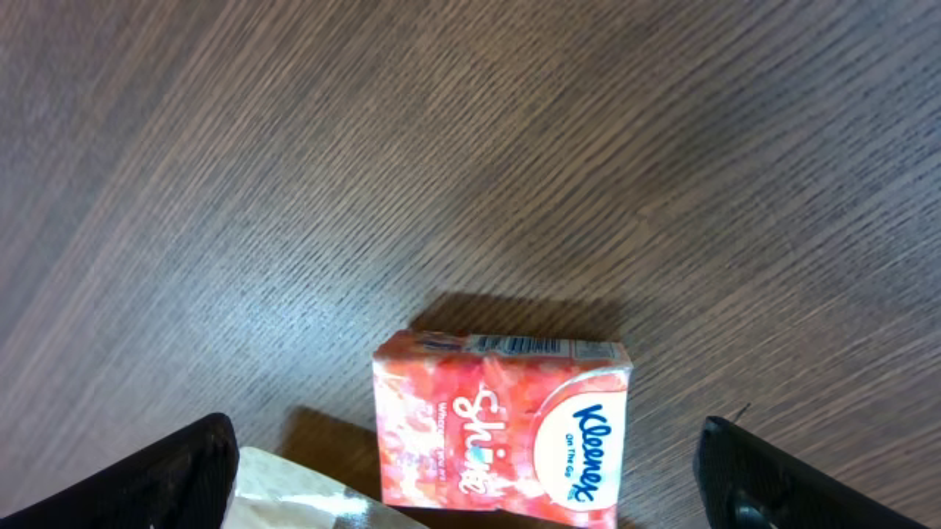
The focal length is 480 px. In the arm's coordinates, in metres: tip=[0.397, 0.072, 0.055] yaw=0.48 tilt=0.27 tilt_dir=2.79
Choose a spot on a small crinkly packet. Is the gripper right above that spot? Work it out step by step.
Small crinkly packet: at (502, 406)
Where the gripper would land: (494, 353)
Offset right in the image ~ 0.003 m
Offset up in the image ~ -0.014 m
Image right, in the arm's axes = (cos(yaw), sin(yaw)) = (cos(0.48), sin(0.48)) = (0.887, 0.462)
Image up, in the arm's axes = (-sin(yaw), cos(yaw)) = (-0.462, 0.887)
Move = offset right * image right + offset up * image up = 0.003 * (0.887, 0.462) + (-0.014) * (-0.462, 0.887) = (0.009, -0.011) m
New position = tip + move = (0.397, 0.072) + (0.009, -0.011) = (0.406, 0.061) m
Distance to move = sqrt(0.009**2 + (-0.011)**2) = 0.014 m
Lined up (within 0.02 m)? 0.014 < 0.02, so yes
